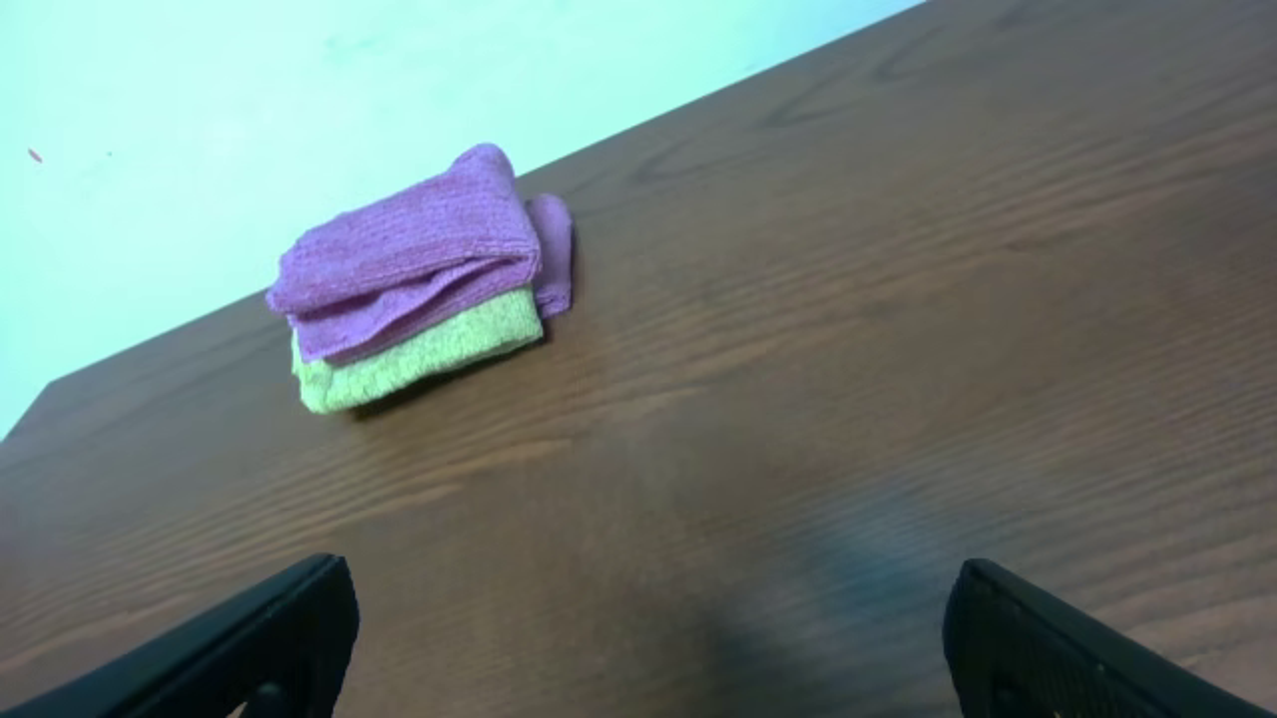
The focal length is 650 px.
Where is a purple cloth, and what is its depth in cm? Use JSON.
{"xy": [420, 256], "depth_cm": 35.5}
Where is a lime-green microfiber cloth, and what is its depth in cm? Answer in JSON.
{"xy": [493, 328], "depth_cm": 37.7}
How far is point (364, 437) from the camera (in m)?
0.394
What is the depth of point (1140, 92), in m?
0.379
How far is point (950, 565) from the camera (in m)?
0.225
